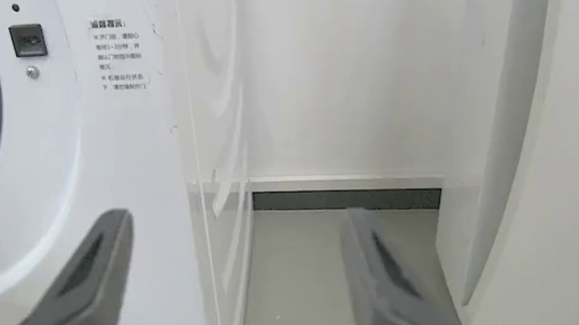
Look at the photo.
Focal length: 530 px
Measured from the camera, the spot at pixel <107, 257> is 3.6 inches away.
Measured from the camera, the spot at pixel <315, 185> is 39.2 inches away.
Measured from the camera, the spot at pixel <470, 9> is 25.1 inches away.
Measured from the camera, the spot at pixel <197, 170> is 16.8 inches away.
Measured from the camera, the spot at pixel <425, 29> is 33.3 inches away.
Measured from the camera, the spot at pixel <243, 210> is 31.6 inches away.
